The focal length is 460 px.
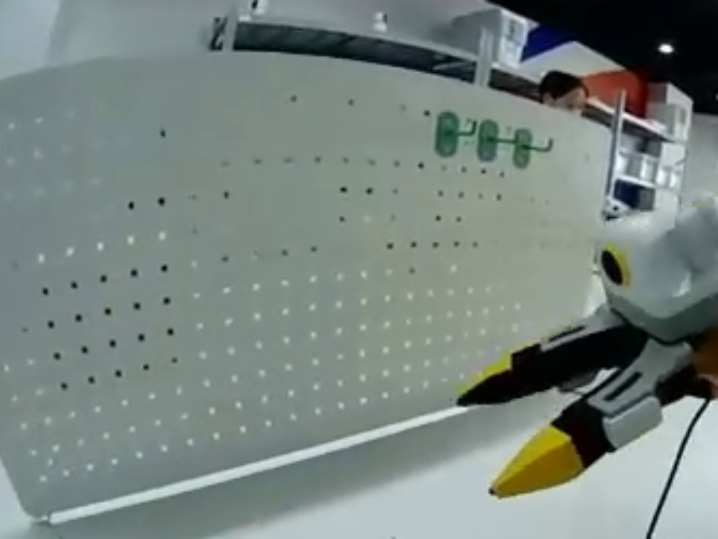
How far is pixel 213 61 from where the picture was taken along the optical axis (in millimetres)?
323

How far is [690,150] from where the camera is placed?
4748 mm

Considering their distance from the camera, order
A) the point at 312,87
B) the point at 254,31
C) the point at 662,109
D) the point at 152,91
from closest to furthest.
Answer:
the point at 152,91
the point at 312,87
the point at 254,31
the point at 662,109

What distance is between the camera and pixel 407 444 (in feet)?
1.48

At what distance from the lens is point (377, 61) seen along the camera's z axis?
2.90m

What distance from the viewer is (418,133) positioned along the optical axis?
0.41m

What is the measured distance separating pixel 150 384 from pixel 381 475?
0.23 meters

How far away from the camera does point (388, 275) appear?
0.43 meters

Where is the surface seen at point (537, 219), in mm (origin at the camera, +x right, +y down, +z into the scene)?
(203, -63, 505)

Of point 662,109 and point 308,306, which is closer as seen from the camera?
point 308,306

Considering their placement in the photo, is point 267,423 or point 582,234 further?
point 582,234

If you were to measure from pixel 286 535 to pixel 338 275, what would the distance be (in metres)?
0.23

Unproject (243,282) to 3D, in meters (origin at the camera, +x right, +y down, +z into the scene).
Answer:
(-0.097, 0.007, 0.374)

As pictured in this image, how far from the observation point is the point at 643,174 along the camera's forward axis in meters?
3.54

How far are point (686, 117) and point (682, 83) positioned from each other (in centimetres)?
71.4

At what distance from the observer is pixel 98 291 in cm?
31.9

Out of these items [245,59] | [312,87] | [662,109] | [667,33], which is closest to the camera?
[245,59]

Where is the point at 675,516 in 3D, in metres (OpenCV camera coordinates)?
(0.285, 0.219, 0.298)

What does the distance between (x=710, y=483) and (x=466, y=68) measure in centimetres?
303.0

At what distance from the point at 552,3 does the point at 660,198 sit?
232.7 cm

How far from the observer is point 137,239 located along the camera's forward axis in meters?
0.33

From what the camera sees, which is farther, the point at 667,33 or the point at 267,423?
the point at 667,33

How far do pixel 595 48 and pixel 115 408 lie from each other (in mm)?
5003
